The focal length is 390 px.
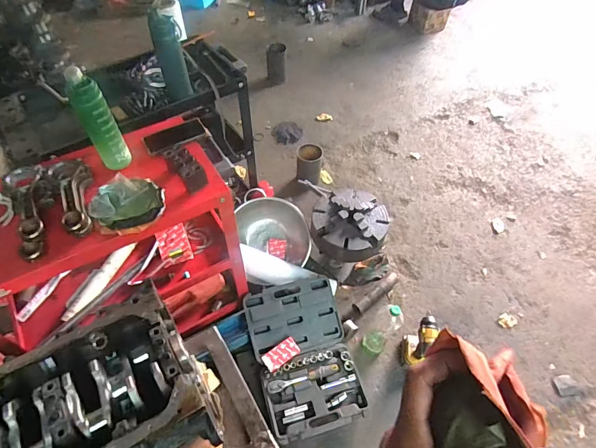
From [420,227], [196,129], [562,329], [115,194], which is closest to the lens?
[115,194]

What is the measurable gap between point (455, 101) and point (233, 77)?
1.812 metres

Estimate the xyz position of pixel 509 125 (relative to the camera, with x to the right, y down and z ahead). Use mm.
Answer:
(1335, -623, 2428)

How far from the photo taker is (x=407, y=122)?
2.381 meters

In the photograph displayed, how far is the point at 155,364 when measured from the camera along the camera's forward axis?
0.773m

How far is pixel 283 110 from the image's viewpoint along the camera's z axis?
2407mm

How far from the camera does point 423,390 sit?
263mm

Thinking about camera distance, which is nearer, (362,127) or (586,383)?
(586,383)

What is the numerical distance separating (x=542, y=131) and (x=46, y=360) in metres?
2.774

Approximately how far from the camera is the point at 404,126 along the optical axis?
2356 millimetres

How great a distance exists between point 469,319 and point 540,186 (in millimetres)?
1009

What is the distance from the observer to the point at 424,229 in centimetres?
185.2

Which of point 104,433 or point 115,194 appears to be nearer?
point 104,433

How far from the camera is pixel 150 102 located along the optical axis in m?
1.227

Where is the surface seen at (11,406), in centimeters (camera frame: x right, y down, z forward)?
(-55.6, 35.4, 74.7)

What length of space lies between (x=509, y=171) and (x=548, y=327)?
36.83 inches

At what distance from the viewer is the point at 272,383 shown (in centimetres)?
133.1

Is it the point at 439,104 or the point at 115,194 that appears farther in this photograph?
the point at 439,104

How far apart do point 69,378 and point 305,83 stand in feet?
7.515

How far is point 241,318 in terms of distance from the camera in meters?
1.433

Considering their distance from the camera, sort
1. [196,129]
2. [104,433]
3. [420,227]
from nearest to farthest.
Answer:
[104,433] < [196,129] < [420,227]

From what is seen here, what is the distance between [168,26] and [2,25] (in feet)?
3.692

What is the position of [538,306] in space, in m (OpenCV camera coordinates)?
(1.007, 0.342, 1.609)
